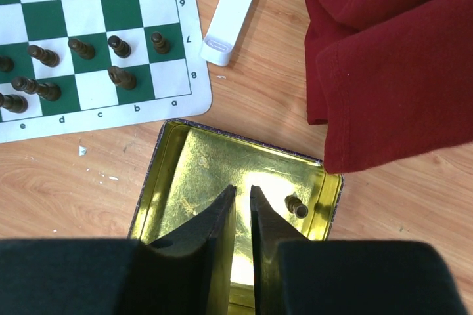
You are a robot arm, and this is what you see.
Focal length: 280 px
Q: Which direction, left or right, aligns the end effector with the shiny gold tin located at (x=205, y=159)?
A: For the shiny gold tin, it's left.
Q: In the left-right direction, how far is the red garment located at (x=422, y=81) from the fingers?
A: Roughly 72 mm right.
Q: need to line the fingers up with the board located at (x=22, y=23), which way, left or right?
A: It's left for the board.
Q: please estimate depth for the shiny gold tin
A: That's 294 mm.
